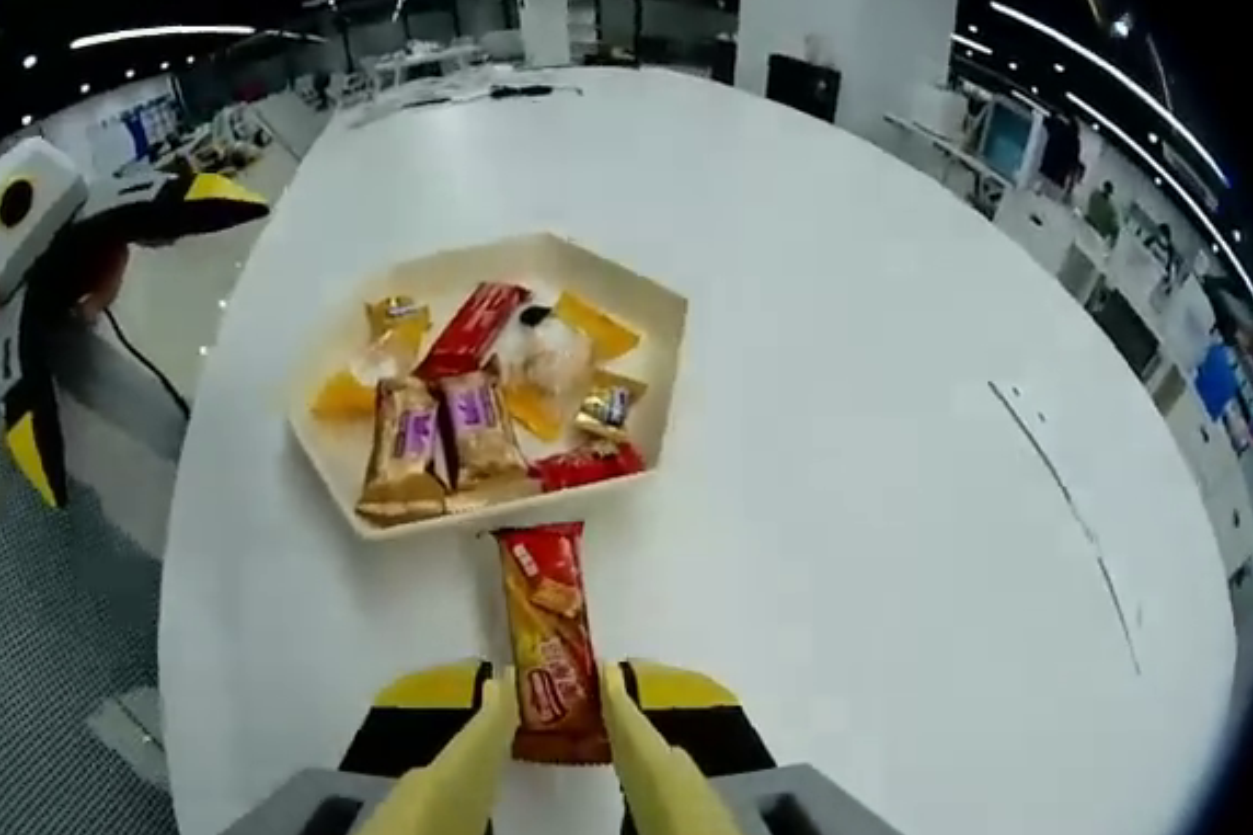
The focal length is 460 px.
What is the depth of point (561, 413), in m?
0.22
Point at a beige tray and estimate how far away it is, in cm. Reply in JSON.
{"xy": [546, 264], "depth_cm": 28.5}
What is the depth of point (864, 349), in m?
0.26
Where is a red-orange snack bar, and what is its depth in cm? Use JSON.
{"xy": [539, 559], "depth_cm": 14.5}
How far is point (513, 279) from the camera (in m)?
0.29
